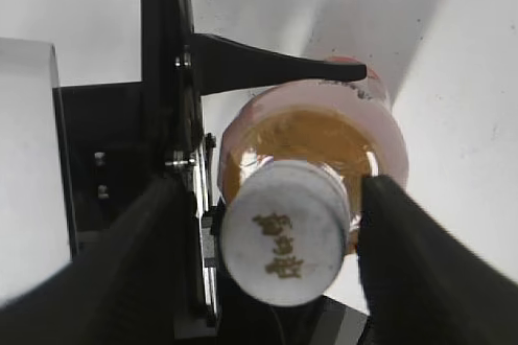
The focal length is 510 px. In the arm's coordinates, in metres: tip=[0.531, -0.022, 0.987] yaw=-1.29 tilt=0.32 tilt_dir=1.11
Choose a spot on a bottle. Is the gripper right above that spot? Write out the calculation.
Bottle: at (300, 147)
Going straight down, the gripper lands at: (271, 216)
Offset right in the picture ≈ 0.003 m
Offset up in the picture ≈ 0.010 m
Picture right, in the arm's axes = (cos(yaw), sin(yaw)) = (cos(-1.29), sin(-1.29)) = (0.277, -0.961)
Picture up, in the arm's axes = (-sin(yaw), cos(yaw)) = (0.961, 0.277)
Move = offset right × picture right + offset up × picture up = 0.003 × (0.277, -0.961) + 0.010 × (0.961, 0.277) = (0.010, 0.000) m
Target = tip + move = (0.531, -0.022) + (0.010, 0.000) = (0.541, -0.022) m
Length of the move = √(0.010² + 0.000²) = 0.010 m
Lined up (within 0.02 m)? 0.010 < 0.02, so yes
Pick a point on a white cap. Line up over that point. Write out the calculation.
White cap: at (284, 232)
Going straight down, the gripper lands at: (271, 216)
Offset right in the picture ≈ 0.006 m
Offset up in the picture ≈ 0.003 m
Picture right, in the arm's axes = (cos(yaw), sin(yaw)) = (cos(-1.29), sin(-1.29)) = (0.277, -0.961)
Picture up, in the arm's axes = (-sin(yaw), cos(yaw)) = (0.961, 0.277)
Move = offset right × picture right + offset up × picture up = 0.006 × (0.277, -0.961) + 0.003 × (0.961, 0.277) = (0.005, -0.005) m
Target = tip + move = (0.531, -0.022) + (0.005, -0.005) = (0.536, -0.027) m
Length of the move = √(0.005² + (-0.005)²) = 0.007 m
Lined up before the move (within 0.02 m)? 0.007 < 0.02, so yes
